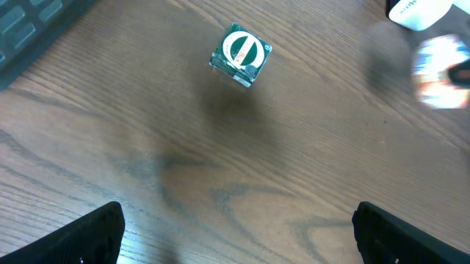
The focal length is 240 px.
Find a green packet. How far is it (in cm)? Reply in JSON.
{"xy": [240, 54], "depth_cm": 30.5}
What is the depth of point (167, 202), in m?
0.260
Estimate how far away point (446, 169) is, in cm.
39.9
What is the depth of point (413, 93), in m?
0.420
